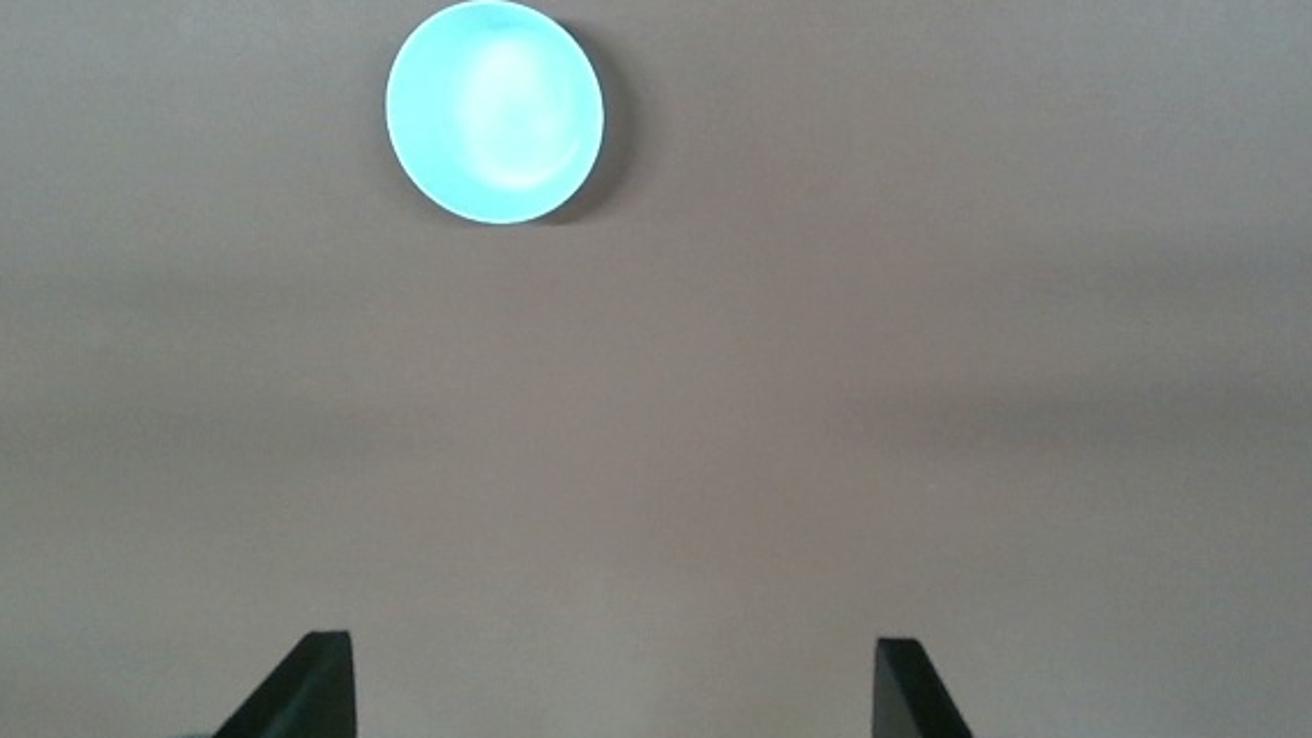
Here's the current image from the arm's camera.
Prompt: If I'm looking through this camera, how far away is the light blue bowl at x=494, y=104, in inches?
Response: 20.7 inches

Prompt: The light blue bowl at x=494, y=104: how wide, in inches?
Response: 4.7 inches

